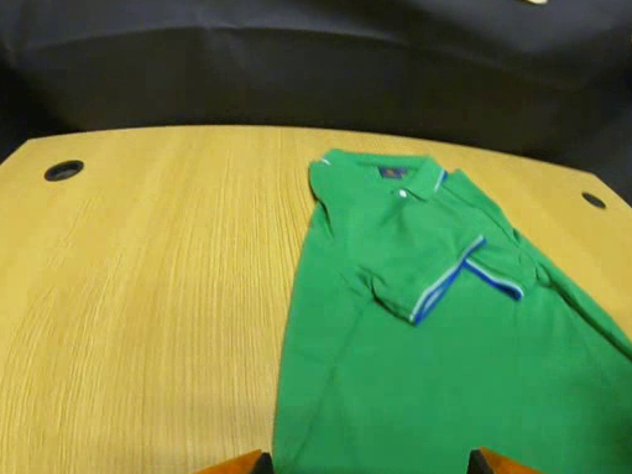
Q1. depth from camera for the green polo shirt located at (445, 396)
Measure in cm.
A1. 22.3 centimetres

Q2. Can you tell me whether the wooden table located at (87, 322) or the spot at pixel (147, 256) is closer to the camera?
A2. the wooden table located at (87, 322)

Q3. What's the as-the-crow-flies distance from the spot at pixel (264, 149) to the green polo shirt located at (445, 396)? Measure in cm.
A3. 43.2 centimetres

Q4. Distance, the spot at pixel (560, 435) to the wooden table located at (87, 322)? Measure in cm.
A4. 35.2 centimetres

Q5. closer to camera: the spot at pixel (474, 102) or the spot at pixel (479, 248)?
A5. the spot at pixel (479, 248)

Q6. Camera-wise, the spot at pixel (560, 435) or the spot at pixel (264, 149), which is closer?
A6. the spot at pixel (560, 435)

